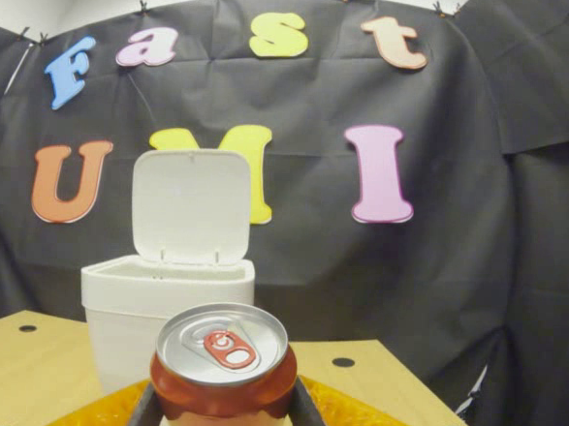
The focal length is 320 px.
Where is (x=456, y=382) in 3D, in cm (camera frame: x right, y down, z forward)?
(57.6, 56.8, 71.8)

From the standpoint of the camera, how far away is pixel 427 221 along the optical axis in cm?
77.5

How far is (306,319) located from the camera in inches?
30.73

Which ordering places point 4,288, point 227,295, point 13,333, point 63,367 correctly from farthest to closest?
1. point 4,288
2. point 13,333
3. point 63,367
4. point 227,295

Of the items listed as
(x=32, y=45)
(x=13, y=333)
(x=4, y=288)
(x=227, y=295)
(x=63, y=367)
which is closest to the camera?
(x=227, y=295)

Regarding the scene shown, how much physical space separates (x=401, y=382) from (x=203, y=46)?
47.97 inches

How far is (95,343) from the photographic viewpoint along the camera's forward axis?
27.1 centimetres

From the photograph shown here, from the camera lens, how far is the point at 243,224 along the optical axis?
47.6cm

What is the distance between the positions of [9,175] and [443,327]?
1.536 metres

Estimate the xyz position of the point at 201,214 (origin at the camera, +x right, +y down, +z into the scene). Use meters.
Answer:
(-0.130, 0.001, 0.470)

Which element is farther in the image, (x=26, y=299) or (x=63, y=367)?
(x=26, y=299)

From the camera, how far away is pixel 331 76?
33.94 inches

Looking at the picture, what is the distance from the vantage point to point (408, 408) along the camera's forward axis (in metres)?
0.416

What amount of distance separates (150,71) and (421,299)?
1.150 metres

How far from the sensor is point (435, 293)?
76.0cm

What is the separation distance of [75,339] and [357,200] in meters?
0.843

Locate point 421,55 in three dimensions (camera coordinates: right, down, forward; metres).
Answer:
(0.472, -0.593, 0.817)

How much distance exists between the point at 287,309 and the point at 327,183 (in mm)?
391

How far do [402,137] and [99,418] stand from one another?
888 millimetres

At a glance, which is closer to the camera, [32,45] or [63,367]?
[63,367]

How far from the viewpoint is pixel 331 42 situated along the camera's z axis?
87.6 cm

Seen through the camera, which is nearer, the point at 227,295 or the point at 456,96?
the point at 227,295

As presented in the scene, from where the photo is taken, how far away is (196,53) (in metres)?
0.886
